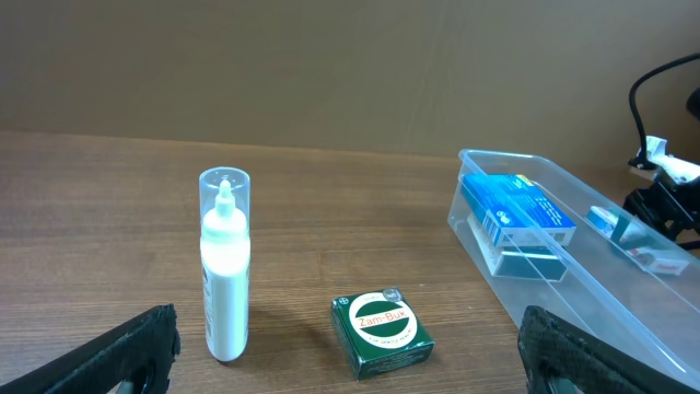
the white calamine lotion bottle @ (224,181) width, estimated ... 3cm
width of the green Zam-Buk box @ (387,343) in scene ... 6cm
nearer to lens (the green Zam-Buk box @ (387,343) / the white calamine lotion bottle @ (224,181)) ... the white calamine lotion bottle
